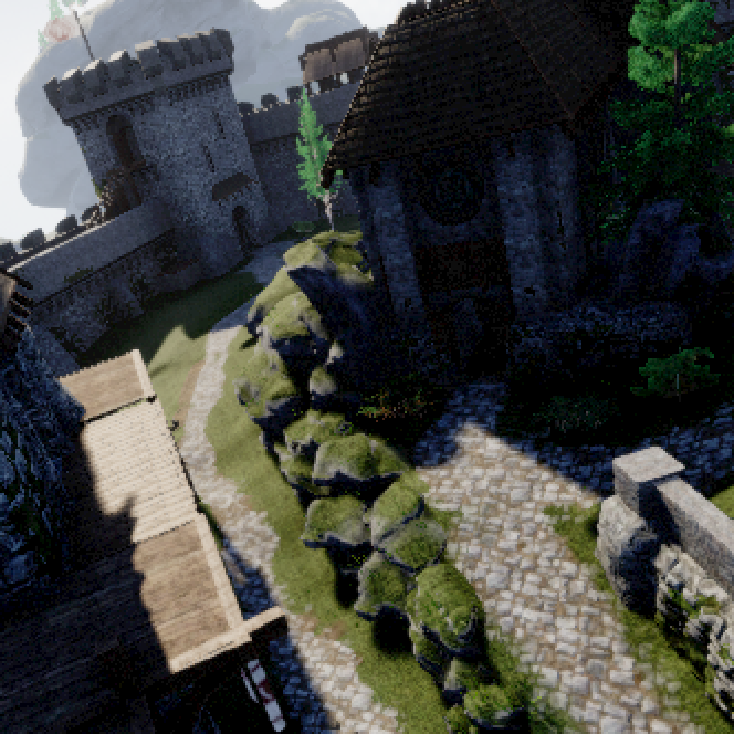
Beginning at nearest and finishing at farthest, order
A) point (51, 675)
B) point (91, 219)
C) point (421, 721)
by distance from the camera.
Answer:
point (51, 675) → point (421, 721) → point (91, 219)

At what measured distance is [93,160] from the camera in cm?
5858

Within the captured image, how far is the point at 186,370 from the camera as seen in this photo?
40400 millimetres

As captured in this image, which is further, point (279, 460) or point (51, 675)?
point (279, 460)

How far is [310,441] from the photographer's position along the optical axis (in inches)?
895

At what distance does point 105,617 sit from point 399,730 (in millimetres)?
7362

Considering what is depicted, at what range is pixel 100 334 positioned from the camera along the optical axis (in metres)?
51.1

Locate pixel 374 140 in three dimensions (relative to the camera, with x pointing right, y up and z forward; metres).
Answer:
(0.09, 6.42, 21.22)

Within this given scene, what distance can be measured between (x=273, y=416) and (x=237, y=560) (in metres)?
5.20

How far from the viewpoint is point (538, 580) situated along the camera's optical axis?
16.3 metres

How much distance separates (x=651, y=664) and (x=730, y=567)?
3.00 metres

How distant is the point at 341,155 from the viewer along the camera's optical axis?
21.6m

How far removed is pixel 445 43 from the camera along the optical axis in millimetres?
20583

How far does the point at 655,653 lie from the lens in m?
14.3

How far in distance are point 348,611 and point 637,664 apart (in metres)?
7.59

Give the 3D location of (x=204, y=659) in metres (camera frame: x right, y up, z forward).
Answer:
(-2.48, -4.46, 10.16)

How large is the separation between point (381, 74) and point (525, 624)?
15.5 meters

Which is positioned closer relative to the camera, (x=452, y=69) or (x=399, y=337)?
(x=452, y=69)

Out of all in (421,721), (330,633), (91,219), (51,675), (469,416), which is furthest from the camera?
(91,219)

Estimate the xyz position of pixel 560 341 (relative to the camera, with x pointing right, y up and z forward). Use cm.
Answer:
(556, 63, 2161)

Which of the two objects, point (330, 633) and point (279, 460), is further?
point (279, 460)

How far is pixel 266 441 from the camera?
86.2 feet

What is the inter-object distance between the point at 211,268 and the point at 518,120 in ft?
137
